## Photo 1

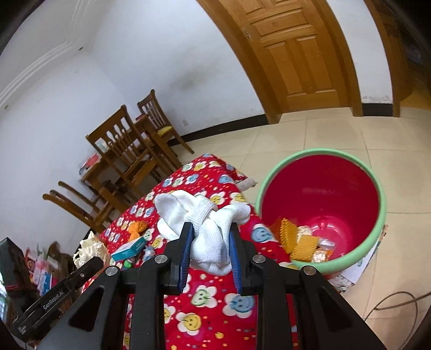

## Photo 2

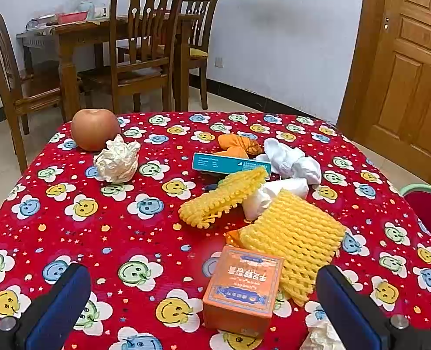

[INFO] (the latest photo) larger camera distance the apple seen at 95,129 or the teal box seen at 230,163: the apple
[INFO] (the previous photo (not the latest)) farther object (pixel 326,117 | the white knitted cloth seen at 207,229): pixel 326,117
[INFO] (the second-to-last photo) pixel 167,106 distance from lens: 2.06 meters
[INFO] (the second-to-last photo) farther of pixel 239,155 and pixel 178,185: pixel 239,155
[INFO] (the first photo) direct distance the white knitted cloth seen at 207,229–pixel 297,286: 0.07 meters
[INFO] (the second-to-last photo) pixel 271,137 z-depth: 1.41 meters
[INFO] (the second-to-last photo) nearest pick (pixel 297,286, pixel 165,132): pixel 297,286
